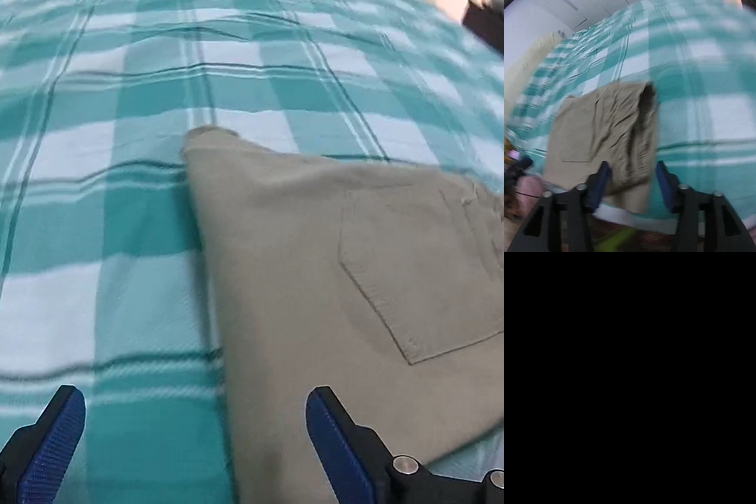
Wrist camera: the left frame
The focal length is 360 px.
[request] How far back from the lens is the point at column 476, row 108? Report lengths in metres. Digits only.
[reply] 0.490
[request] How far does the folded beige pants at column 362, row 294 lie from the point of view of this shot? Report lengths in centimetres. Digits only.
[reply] 21.8
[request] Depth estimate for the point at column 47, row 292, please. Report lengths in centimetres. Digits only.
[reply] 20.9
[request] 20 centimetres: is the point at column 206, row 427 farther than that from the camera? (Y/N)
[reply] N.
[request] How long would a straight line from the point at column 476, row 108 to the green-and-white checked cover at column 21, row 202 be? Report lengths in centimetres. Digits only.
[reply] 64.7
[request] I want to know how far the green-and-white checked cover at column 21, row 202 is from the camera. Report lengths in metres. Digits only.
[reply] 0.253
